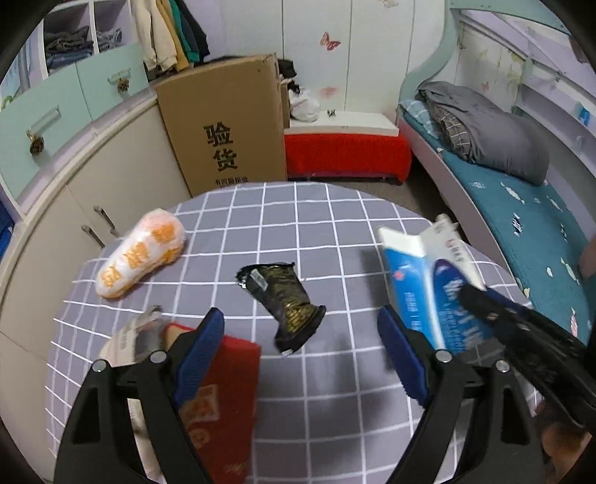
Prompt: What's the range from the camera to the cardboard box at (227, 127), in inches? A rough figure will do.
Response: I'd say 29 in.

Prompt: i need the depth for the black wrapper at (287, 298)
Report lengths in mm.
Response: I'd estimate 164 mm.

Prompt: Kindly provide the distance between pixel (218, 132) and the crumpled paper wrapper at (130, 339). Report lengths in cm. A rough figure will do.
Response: That's roughly 83 cm.

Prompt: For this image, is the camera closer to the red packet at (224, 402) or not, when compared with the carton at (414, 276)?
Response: yes

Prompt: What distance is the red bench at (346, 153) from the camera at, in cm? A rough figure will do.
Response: Approximately 121 cm.

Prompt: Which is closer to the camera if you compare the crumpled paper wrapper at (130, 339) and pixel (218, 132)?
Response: I'd say the crumpled paper wrapper at (130, 339).

